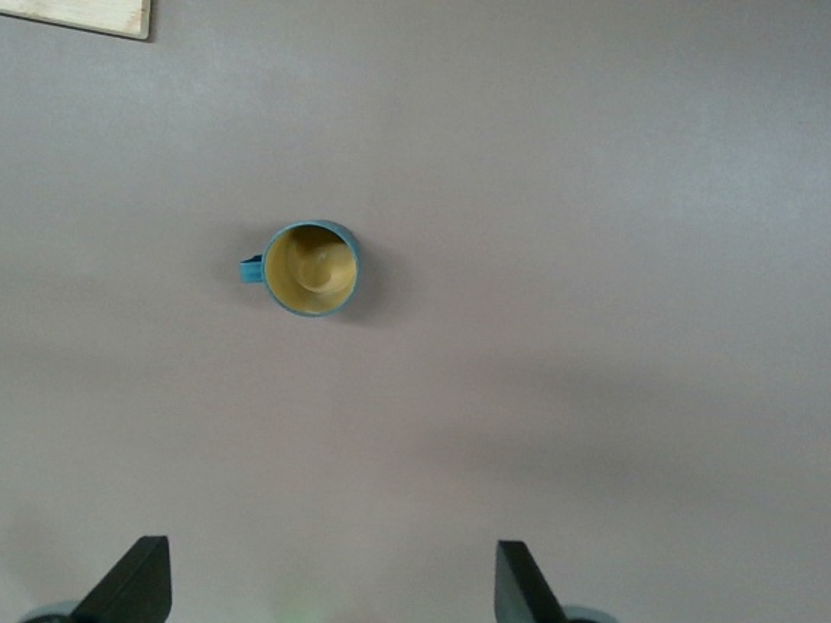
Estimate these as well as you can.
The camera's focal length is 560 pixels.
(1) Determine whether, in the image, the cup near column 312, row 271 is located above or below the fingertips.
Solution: above
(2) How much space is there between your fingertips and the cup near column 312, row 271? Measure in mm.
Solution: 435 millimeters
